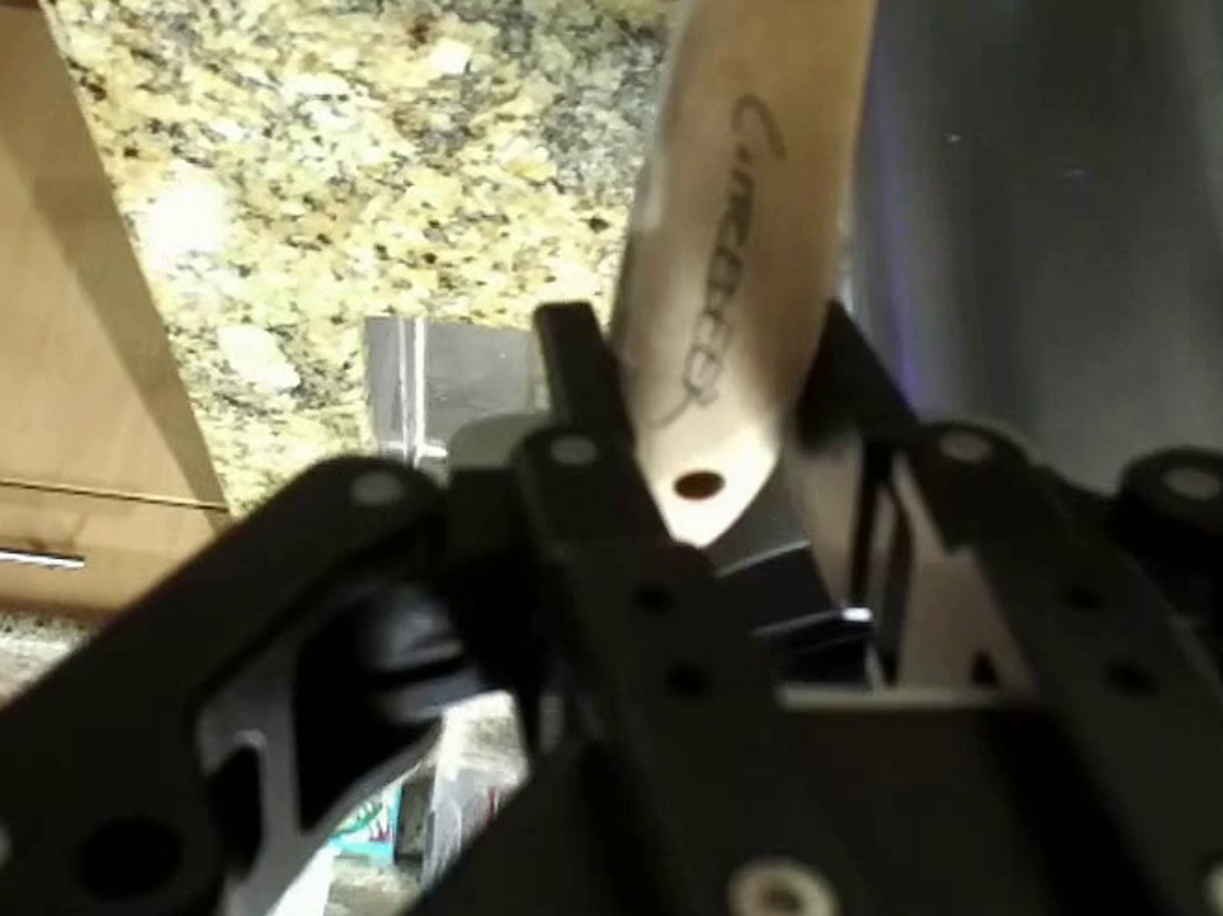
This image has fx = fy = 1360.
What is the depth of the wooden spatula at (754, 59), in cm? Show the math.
True size ≈ 2.0 cm
Opposite edges: (674, 45), (862, 79)
Apparent size = sqrt((862 - 674)^2 + (79 - 45)^2) = 191 px
Distance from the camera = focal length * true size / apparent size = 1360 * 2.0 / 191 = 14.2 cm
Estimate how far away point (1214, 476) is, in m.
0.120
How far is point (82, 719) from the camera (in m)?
0.091
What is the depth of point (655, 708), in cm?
8.6
